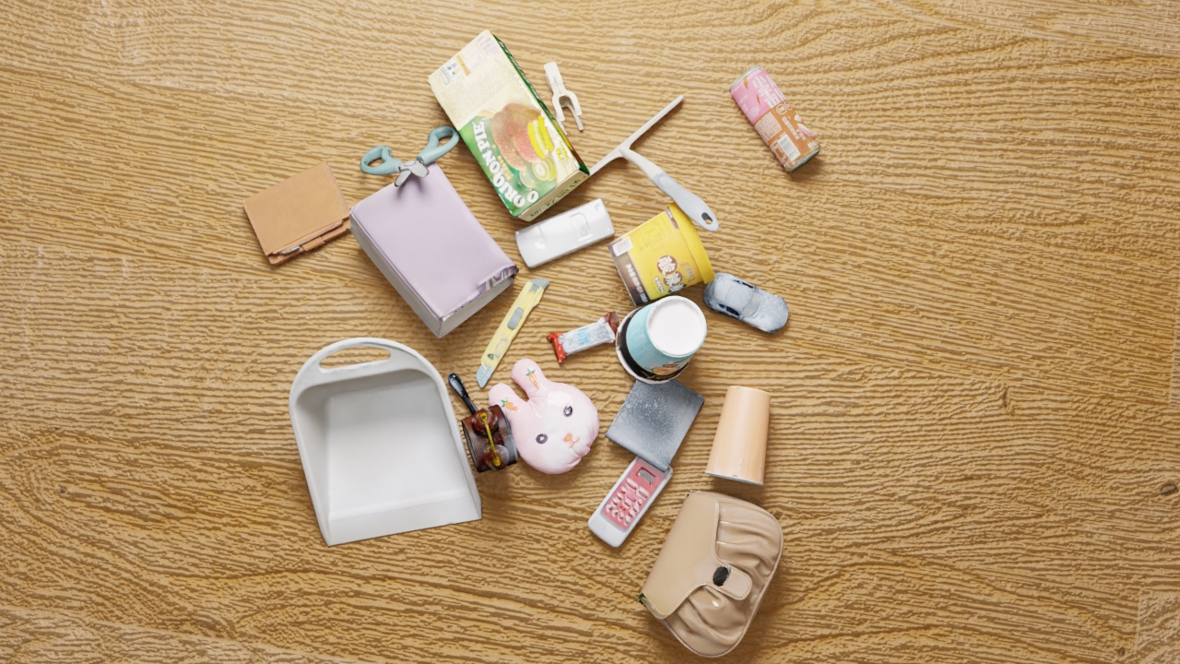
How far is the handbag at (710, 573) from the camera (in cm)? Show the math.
Edges: (747, 501), (679, 642)
Physical span across the line of sight ≈ 20.5 cm
Span in pixels = √((747 − 679)² + (642 − 501)²) = 157 px
Focal length ≈ 850 px
Depth = focal length × physical span ÷ span in pixels = 850 × 20.5 ÷ 157 = 111.0 cm
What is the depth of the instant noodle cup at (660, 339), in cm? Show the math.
Edges: (615, 335), (706, 335)
Physical span across the line of sight ≈ 11.9 cm
Span in pixels = 706 − 615 = 91 px
Depth = focal length × physical span ÷ span in pixels = 850 × 11.9 ÷ 91 = 111.2 cm
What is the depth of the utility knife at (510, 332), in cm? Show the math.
Edges: (542, 278), (476, 380)
Physical span across the line of sight ≈ 17.0 cm
Span in pixels = √((542 − 476)² + (380 − 278)²) = 121 px
Depth = focal length × physical span ÷ span in pixels = 850 × 17.0 ÷ 121 = 119.4 cm
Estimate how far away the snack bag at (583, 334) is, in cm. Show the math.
Edges: (554, 349), (618, 322)
Physical span across the line of sight ≈ 9.7 cm
Span in pixels = √((618 − 554)² + (349 − 322)²) = 69 px
Depth = focal length × physical span ÷ span in pixels = 850 × 9.7 ÷ 69 = 119.5 cm
